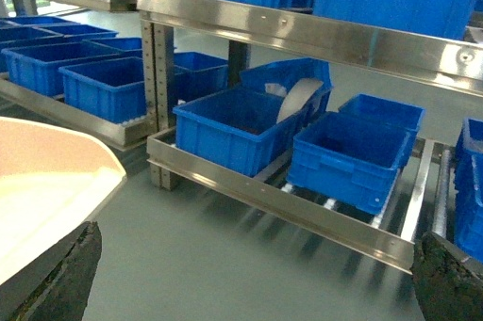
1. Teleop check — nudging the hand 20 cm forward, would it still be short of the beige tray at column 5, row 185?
no
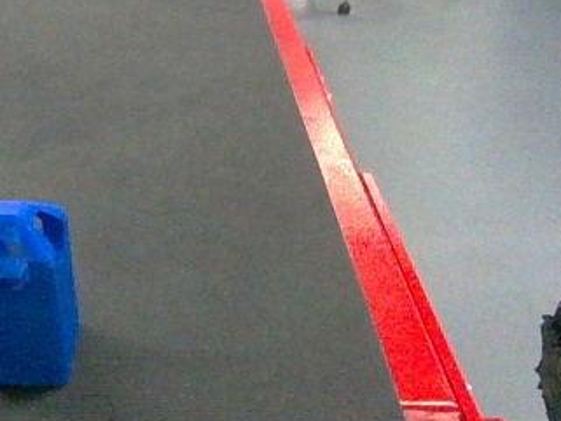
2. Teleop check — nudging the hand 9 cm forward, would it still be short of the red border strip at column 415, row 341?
yes
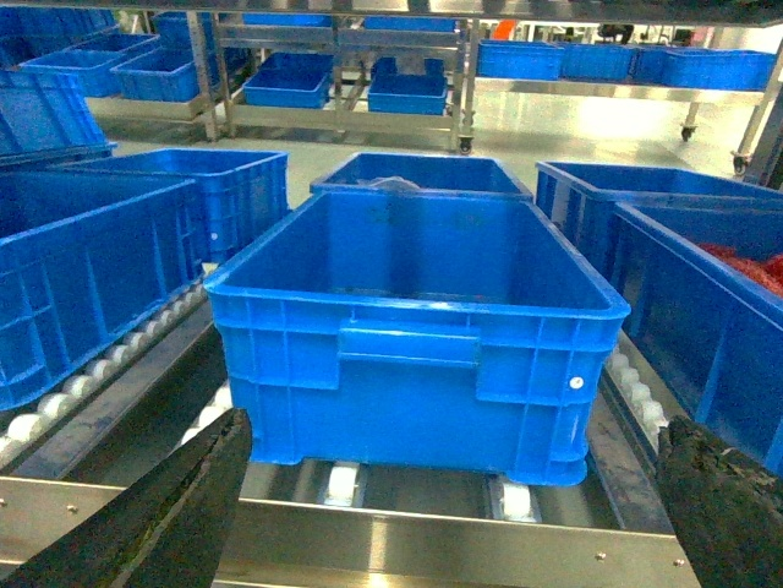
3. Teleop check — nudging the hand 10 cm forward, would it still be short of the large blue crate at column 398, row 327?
yes
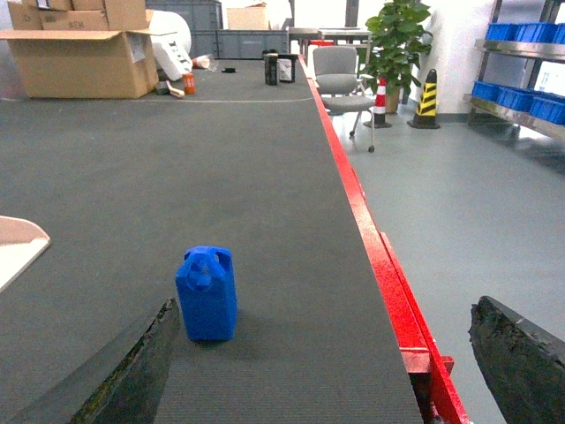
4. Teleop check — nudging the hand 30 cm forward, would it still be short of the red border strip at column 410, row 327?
no
